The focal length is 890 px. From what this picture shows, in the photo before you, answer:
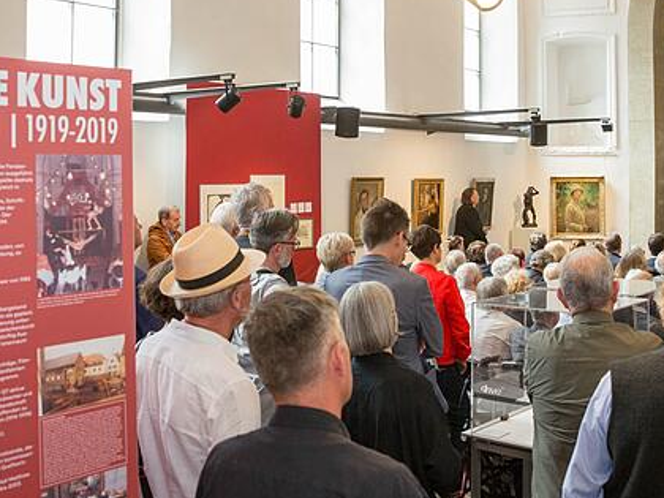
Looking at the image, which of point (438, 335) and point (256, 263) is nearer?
point (256, 263)

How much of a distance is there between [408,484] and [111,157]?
1.41 m

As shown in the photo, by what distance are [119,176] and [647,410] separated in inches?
67.5

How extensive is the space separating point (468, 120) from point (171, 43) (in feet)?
21.1

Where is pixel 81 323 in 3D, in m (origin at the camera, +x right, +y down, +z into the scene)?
(-0.73, 0.22, 2.66)

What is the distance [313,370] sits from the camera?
2035 millimetres

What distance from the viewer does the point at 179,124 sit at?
10141 mm

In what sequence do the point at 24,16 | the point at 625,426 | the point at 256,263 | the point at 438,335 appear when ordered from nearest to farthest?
the point at 625,426 < the point at 256,263 < the point at 438,335 < the point at 24,16

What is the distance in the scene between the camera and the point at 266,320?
2093 millimetres

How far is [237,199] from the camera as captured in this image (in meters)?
5.77

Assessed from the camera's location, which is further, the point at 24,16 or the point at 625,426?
the point at 24,16

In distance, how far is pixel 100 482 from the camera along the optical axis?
2729 mm

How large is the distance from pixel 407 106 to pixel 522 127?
234cm

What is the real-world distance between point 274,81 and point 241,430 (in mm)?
9219

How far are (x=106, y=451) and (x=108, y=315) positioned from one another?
406mm

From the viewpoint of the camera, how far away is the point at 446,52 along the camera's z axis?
1475cm

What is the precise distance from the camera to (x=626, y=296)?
201 inches

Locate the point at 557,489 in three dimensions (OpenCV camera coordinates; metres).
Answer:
(0.83, 0.88, 3.27)

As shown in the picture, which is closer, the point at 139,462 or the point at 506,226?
the point at 139,462

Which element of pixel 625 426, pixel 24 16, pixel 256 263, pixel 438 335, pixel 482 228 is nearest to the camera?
pixel 625 426

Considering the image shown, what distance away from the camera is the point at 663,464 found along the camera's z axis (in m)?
2.52

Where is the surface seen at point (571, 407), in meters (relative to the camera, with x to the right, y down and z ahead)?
(0.87, 0.57, 3.23)

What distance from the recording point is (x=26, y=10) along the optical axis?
28.9ft
